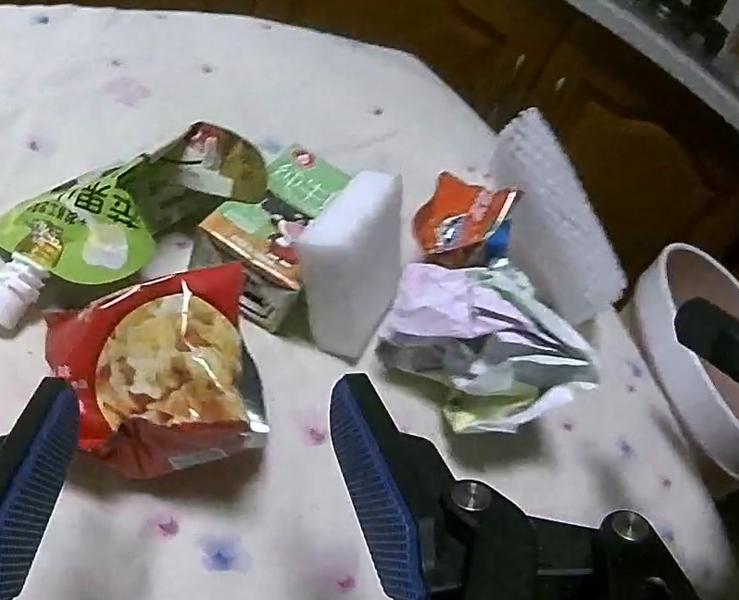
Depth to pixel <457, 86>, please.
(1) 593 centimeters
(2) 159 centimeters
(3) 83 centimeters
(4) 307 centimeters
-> 3
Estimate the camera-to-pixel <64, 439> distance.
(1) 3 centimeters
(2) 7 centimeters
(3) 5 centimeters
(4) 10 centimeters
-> 4
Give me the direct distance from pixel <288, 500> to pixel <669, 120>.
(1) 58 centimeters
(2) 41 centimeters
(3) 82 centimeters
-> 3
